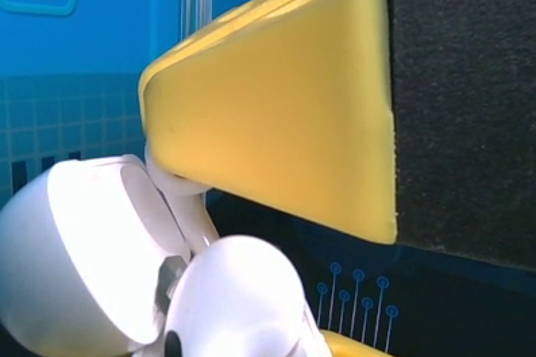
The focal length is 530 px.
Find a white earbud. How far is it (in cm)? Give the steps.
Position in the image: (236, 304)
Endpoints: (168, 309), (304, 309)
Size in the image = 304 - 168 = 136 px
True size ≈ 1.5 cm
Depth = focal length · true size / size in the image = 530 · 1.5 / 136 = 5.8 cm
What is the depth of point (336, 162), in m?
0.069
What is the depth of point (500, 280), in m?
0.654
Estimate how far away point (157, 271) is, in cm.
6.5
